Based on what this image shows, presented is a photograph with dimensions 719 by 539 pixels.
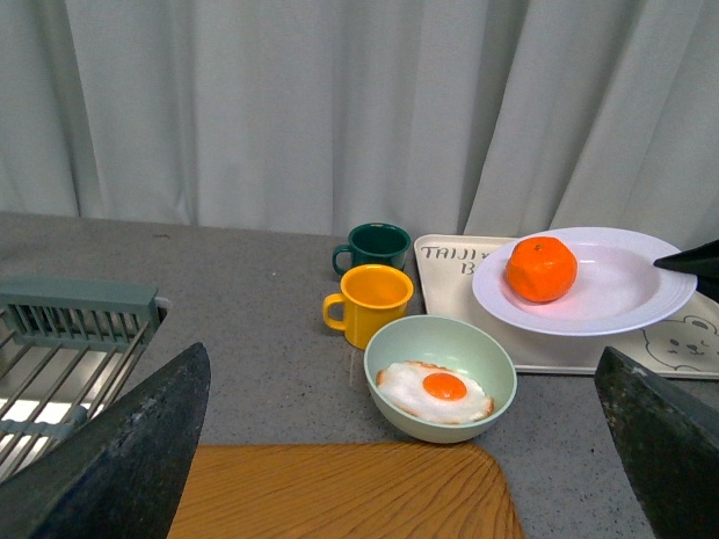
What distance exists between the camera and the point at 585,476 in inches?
15.02

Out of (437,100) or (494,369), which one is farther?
(437,100)

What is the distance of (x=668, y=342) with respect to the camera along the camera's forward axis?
1.750ft

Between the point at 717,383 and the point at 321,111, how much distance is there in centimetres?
54.6

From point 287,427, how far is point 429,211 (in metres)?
0.383

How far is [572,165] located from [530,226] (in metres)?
0.102

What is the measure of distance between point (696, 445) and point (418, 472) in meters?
0.320

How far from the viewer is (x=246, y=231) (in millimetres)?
714

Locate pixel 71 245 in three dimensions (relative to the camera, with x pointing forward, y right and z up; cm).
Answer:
(65.1, -41.0, 3.5)

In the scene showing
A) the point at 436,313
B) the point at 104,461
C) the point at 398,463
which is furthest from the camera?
the point at 436,313

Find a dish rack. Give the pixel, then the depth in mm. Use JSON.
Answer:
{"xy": [56, 351], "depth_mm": 549}

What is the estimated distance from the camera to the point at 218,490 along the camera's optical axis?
0.339 m

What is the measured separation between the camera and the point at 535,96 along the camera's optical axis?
570 millimetres

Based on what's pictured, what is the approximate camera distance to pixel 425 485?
353 millimetres

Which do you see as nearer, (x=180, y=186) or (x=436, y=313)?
(x=436, y=313)

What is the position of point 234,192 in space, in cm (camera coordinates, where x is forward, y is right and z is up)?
(67.0, -18.0, 11.1)

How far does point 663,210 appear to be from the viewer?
2.172ft

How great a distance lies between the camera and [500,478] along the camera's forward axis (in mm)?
364
